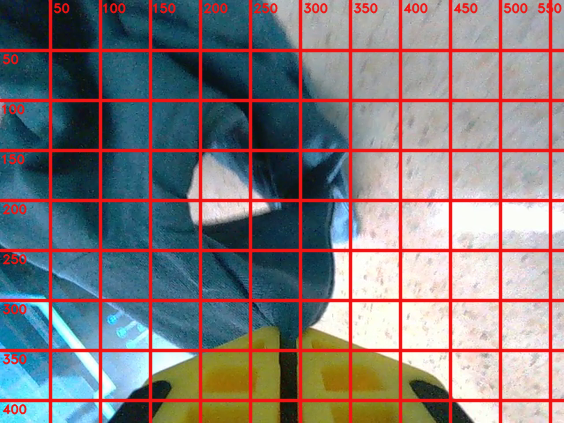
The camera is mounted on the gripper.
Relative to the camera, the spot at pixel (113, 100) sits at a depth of 0.18 m.
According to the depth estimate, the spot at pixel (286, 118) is 0.18 m from the camera.
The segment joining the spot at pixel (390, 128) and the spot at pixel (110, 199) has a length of 0.13 m.
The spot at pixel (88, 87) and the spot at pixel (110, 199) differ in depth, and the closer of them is the spot at pixel (110, 199).
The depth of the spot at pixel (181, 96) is 0.17 m.
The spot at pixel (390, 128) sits 0.15 m from the camera.
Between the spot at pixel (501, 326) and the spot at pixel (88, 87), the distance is 0.25 m.
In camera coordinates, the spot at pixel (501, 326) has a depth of 0.17 m.
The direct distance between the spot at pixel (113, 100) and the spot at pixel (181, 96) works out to 0.04 m.
